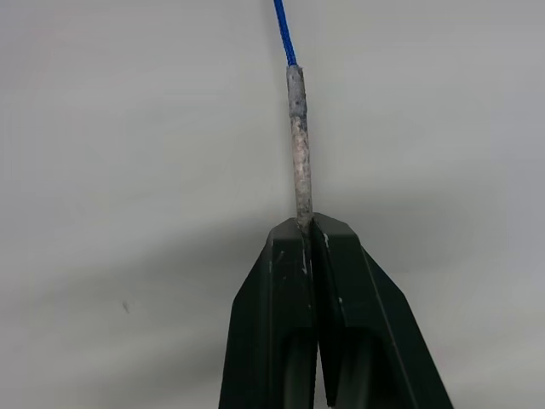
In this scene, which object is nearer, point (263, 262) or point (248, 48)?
point (263, 262)

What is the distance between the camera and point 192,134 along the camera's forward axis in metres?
0.104

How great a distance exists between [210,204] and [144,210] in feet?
0.069

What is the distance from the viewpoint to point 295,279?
6.5cm

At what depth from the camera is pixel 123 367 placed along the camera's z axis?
0.337 feet

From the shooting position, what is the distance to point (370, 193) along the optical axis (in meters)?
0.108

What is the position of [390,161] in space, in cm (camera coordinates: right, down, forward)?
(3.9, -1.3, 10.9)

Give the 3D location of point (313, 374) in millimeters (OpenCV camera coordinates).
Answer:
(7, 32, 61)

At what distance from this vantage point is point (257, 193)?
4.18 inches

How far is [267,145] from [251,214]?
22mm

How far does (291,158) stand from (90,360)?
0.090 metres

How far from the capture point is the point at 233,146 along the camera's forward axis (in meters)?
0.105

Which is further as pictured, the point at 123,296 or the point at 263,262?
the point at 123,296

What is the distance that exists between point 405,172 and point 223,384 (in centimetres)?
8.6

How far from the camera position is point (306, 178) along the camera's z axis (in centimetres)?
9.8

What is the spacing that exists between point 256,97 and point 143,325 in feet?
0.260

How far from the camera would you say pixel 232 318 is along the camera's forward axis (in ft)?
0.206

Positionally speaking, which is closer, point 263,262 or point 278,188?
point 263,262

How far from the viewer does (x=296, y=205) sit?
0.332 feet

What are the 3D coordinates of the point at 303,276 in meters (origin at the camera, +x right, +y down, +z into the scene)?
(0.006, 0.015, 0.066)

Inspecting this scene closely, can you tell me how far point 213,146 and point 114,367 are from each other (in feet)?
0.249
